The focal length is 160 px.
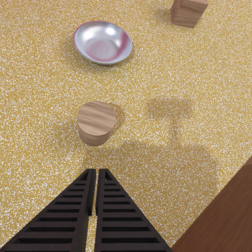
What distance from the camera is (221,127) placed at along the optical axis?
0.953ft

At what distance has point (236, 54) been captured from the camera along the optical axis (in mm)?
386

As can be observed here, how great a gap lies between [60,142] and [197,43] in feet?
1.162

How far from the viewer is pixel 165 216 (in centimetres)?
21.1

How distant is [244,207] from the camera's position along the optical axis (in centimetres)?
76.3

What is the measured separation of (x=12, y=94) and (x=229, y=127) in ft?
1.157

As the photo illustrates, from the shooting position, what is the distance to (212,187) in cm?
24.3

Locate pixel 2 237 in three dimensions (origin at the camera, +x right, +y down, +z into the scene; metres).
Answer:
(-0.131, 0.118, 0.163)

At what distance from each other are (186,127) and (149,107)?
6.9 centimetres

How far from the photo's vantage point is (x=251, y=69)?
1.229 ft

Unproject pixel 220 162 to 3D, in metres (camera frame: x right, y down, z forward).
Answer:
(0.143, 0.056, 0.262)

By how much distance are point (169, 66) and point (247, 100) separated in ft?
0.528

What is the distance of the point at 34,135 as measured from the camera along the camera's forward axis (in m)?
0.212

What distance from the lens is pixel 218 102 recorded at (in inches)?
12.32

